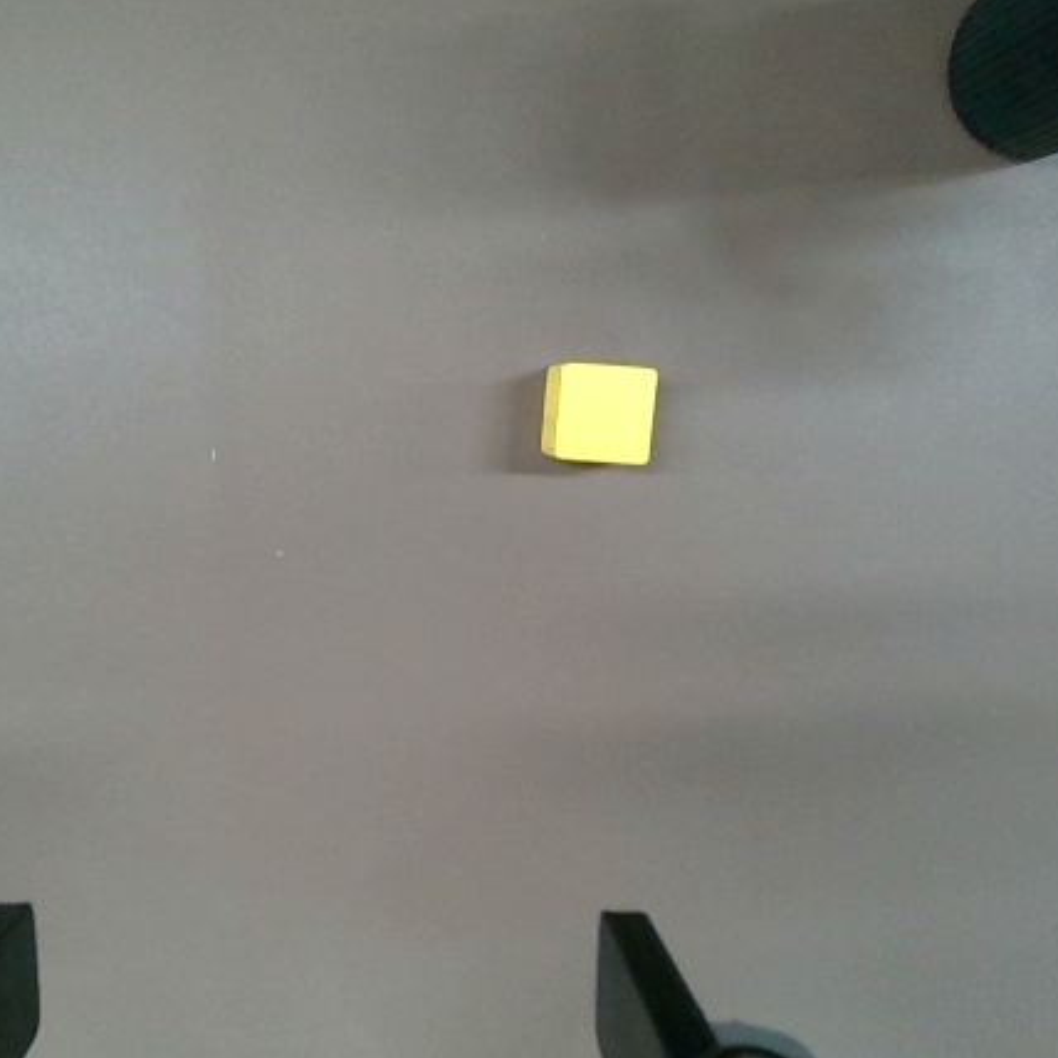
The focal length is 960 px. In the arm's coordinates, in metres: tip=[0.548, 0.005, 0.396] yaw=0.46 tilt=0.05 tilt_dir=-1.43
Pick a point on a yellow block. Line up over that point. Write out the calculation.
Yellow block: pixel (594, 404)
Going straight down, the gripper lands at: (374, 579)
Offset right in the picture ≈ 0.116 m
Offset up in the picture ≈ 0.099 m
Picture right, in the arm's axes = (cos(yaw), sin(yaw)) = (cos(0.46), sin(0.46)) = (0.896, 0.444)
Picture up, in the arm's axes = (-sin(yaw), cos(yaw)) = (-0.444, 0.896)
Move = offset right · picture right + offset up · picture up = 0.116 · (0.896, 0.444) + 0.099 · (-0.444, 0.896) = (0.060, 0.140) m
Target = tip + move = (0.548, 0.005) + (0.060, 0.140) = (0.608, 0.145) m
Length of the move = √(0.060² + 0.140²) = 0.152 m
Lined up before the move (within 0.02 m)? 0.152 ≥ 0.02, so no
